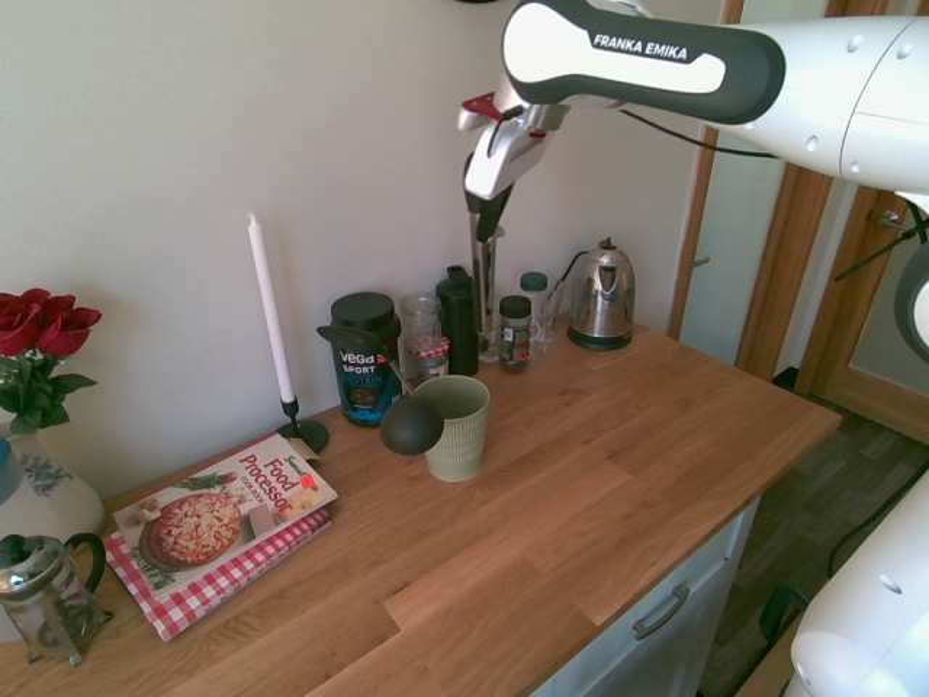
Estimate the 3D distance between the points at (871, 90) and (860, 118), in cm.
1.7
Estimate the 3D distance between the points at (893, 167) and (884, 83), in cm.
5.5
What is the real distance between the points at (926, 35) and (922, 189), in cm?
9.6
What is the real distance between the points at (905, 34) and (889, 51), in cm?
1.6
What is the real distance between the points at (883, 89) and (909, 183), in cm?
6.7
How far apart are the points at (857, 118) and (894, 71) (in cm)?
3.1
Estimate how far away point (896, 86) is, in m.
0.367
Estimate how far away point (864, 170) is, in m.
0.404
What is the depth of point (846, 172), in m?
0.416
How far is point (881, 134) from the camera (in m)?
0.379
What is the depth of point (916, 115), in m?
0.362
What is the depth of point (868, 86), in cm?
37.8
